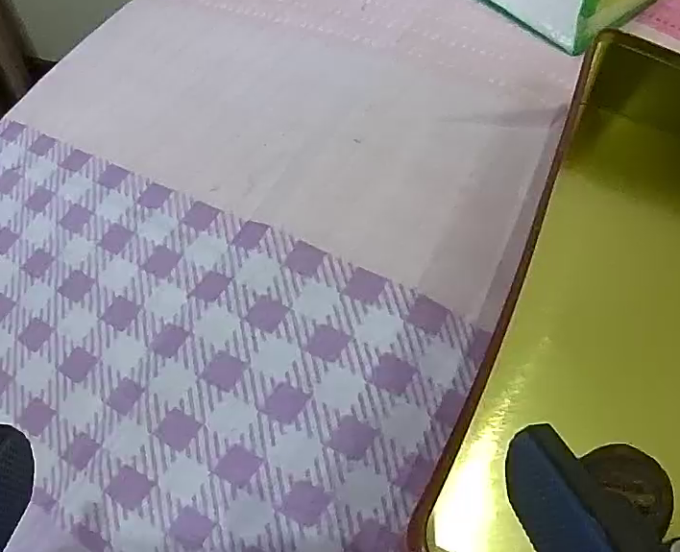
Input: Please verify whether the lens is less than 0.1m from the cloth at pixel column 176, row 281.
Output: no
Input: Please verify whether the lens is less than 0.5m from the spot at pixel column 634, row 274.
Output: yes
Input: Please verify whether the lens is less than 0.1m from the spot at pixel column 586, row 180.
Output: no
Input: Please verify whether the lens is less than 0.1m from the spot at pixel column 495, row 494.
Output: no
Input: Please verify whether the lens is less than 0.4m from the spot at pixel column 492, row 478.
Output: yes
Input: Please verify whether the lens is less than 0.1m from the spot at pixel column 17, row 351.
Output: no
